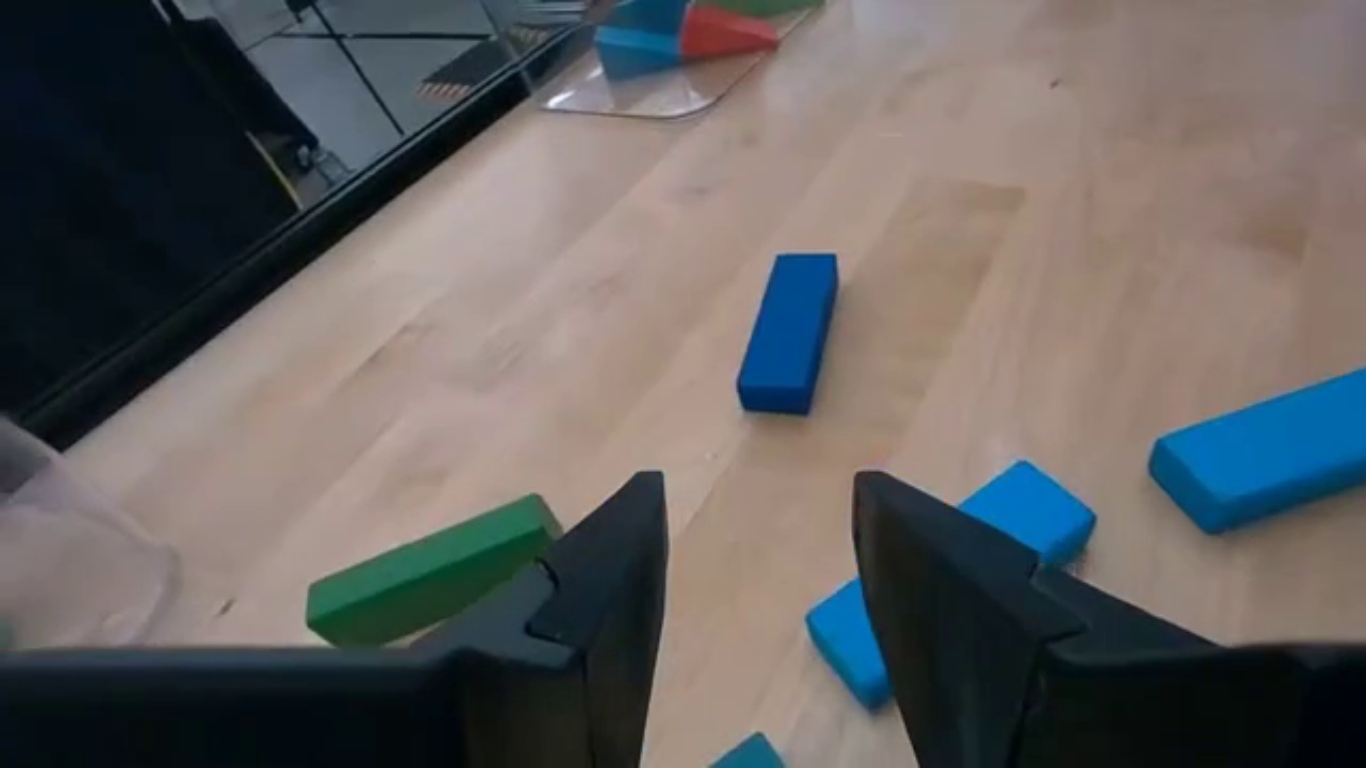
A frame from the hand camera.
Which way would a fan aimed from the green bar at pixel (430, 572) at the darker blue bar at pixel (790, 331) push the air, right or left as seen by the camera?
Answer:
right
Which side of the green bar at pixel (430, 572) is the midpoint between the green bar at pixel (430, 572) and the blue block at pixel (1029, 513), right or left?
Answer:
right
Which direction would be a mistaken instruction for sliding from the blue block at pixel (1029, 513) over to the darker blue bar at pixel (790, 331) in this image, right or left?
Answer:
right
